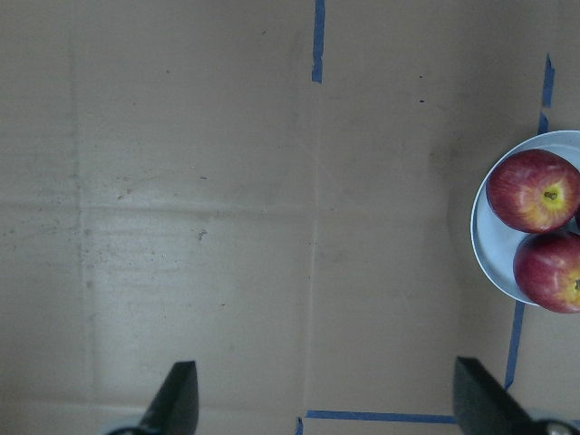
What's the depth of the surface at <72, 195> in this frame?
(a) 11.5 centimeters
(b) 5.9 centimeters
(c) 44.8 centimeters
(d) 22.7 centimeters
c
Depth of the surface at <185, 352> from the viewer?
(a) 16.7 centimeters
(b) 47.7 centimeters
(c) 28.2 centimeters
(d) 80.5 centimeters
b
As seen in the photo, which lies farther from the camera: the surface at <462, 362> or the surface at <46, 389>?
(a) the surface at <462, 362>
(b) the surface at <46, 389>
b
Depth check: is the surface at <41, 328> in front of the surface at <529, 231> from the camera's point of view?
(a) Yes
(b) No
b
